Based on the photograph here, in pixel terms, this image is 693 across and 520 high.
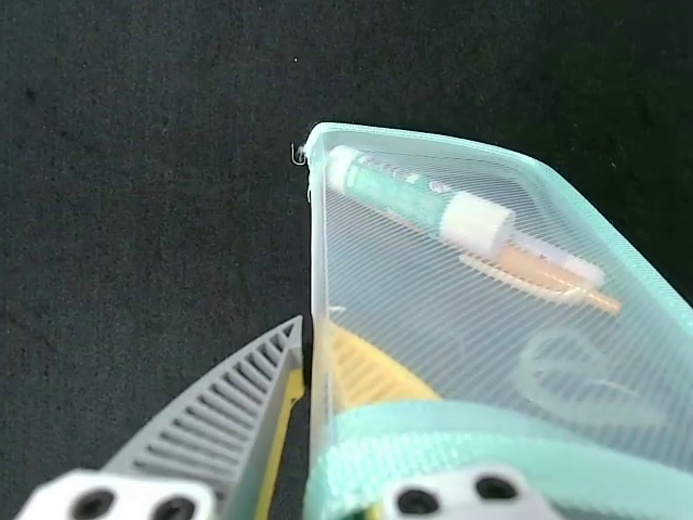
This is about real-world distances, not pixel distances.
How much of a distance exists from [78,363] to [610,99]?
30.2 centimetres

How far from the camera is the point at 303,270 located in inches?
10.02

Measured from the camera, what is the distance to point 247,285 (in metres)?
0.26

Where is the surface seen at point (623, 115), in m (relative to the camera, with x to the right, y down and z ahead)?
(0.143, -0.068, 0.245)

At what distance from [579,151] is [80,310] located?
10.48 inches

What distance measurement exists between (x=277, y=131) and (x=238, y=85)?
0.03 metres

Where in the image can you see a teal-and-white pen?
(422,200)

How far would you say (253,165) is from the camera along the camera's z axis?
0.25 metres

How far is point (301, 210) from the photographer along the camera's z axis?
0.823 feet

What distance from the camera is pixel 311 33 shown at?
24.0 cm

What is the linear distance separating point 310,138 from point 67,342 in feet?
0.54

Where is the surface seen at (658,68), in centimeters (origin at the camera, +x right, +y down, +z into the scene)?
(16.0, -9.1, 24.3)

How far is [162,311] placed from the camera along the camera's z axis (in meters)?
0.26

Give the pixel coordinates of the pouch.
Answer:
[478, 314]

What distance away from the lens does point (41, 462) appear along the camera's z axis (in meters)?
0.27

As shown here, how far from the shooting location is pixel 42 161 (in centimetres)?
24.6
